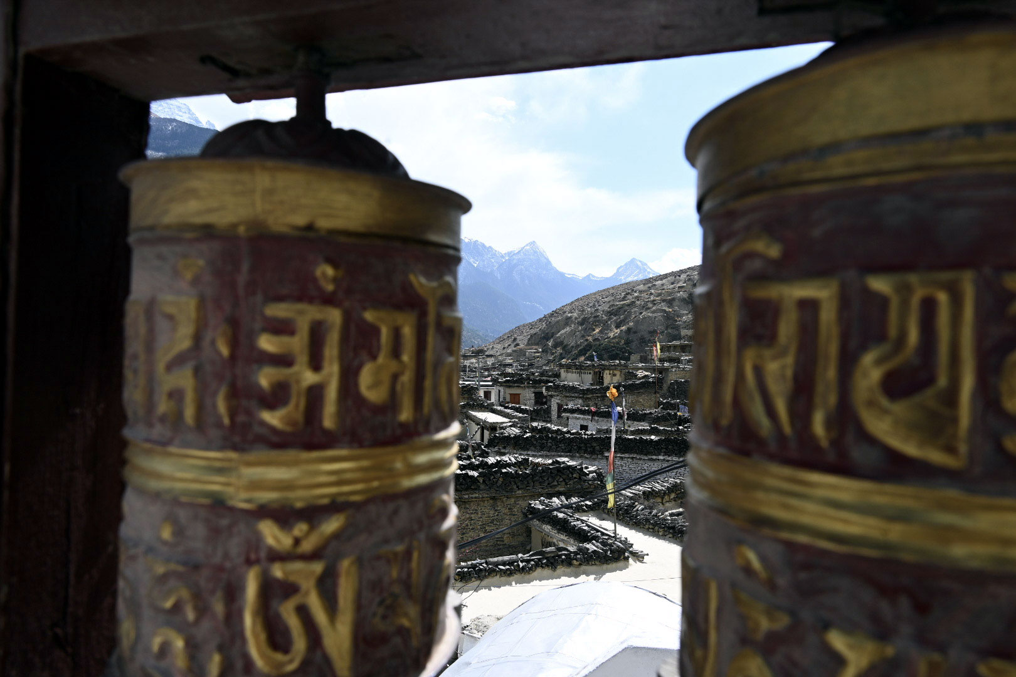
> The gold embossed letter seen at [953, 368] — real length?
Options: 9.4 cm | 6.1 cm
9.4 cm
> open gripper how much for the gold embossed letter seen at [953, 368]?
Options: 14.1 cm | 9.2 cm | 3.9 cm | 6.0 cm
6.0 cm
> Please tell me how long the gold trim ring seen at [288, 201] is.
Options: 41.4 cm | 86.8 cm | 181.8 cm | 19.8 cm
19.8 cm
